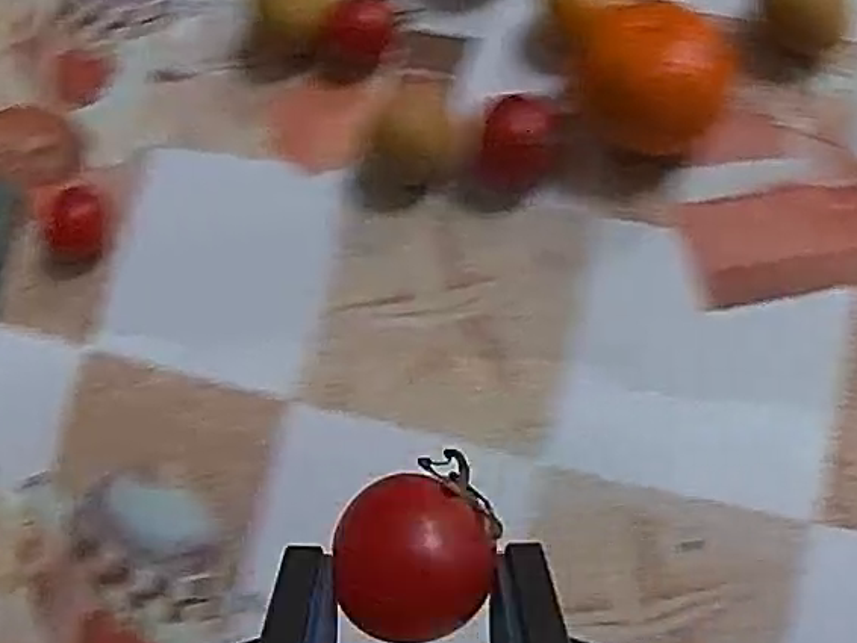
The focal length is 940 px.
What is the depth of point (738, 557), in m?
0.202
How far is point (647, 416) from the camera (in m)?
0.214
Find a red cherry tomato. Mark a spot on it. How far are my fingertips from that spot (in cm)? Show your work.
Where the fingertips would meet: pixel (416, 600), depth ≈ 12.9 cm
Red cherry tomato: pixel (518, 132), depth ≈ 21.7 cm
Forward = object depth − fingertip depth = 21.7 − 12.9 = 8.8 cm
Right of the fingertips ≈ 2.5 cm
Down from the fingertips ≈ -8.7 cm
Total distance = √(forward² + right² + down²) = √(8.8² + 2.5² + (-8.7)²) = 12.6 cm
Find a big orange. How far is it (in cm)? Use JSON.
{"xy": [653, 77], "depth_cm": 20.1}
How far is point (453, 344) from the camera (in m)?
0.230
